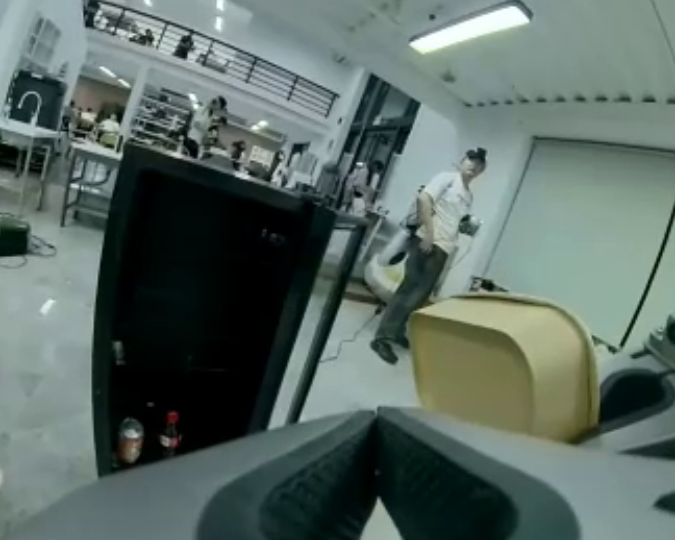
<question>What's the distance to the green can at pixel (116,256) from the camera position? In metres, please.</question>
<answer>Can't see any green can</answer>
<question>how far between point (559,69) and the fridge at pixel (196,305)
In metres, please.</question>
<answer>3.34 m</answer>
